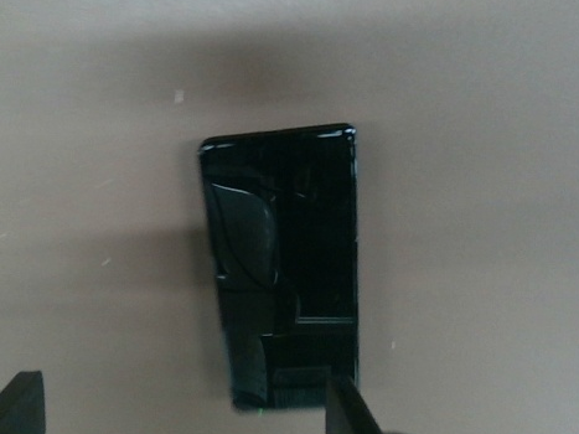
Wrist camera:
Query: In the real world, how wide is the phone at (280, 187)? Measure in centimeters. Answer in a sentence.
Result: It measures about 7.0 centimeters.
